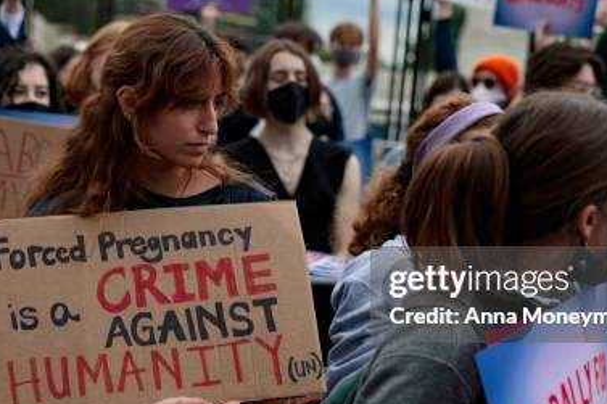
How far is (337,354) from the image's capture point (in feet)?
9.72

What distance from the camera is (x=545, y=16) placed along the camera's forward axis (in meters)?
7.71

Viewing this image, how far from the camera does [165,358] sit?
9.43ft

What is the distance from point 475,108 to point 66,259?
938 mm

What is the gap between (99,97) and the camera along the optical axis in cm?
318

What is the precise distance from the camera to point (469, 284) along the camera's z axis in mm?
2031

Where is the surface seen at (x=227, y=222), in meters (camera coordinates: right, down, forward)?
(-0.17, 0.05, 2.98)

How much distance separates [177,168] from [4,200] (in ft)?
5.06

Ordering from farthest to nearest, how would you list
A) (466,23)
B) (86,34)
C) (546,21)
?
(466,23) → (86,34) → (546,21)

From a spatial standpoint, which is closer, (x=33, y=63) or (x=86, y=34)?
(x=33, y=63)

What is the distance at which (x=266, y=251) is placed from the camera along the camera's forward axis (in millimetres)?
2977

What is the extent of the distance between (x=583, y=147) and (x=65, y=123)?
294 centimetres

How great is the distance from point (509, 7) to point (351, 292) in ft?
16.7

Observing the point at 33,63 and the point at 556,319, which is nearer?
the point at 556,319

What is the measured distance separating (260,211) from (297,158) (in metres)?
2.46

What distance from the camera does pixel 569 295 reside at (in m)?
2.13

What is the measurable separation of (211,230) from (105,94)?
450 mm

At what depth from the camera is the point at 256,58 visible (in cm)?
568

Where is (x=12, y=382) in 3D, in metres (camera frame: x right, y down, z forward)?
(-0.61, 0.38, 2.81)

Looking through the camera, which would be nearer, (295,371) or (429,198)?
(429,198)

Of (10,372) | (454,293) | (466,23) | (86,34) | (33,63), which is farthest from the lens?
(466,23)

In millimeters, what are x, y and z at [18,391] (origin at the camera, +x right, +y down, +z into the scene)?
(-598, 399, 2801)

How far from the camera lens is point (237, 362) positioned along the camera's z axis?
290 cm
